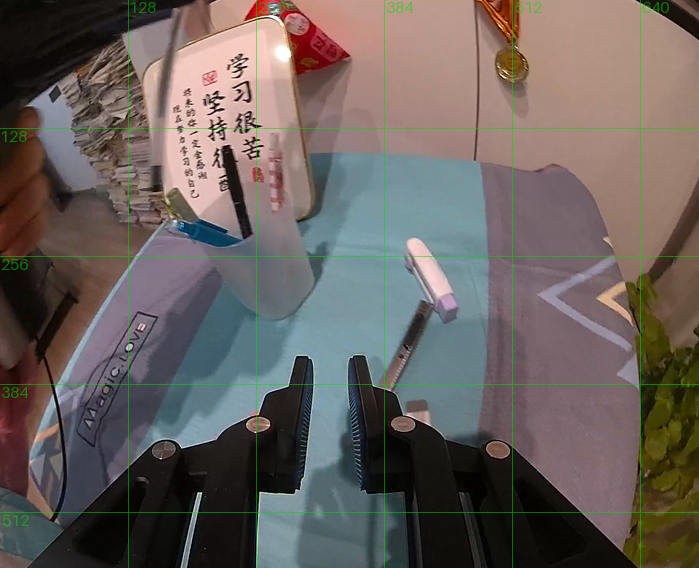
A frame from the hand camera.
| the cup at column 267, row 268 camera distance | 0.216 m |
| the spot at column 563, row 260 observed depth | 0.252 m |
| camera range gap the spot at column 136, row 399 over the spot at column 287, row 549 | 0.080 m |
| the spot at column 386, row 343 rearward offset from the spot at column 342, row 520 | 0.079 m |
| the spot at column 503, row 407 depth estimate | 0.187 m |
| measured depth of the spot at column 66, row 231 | 1.641 m |
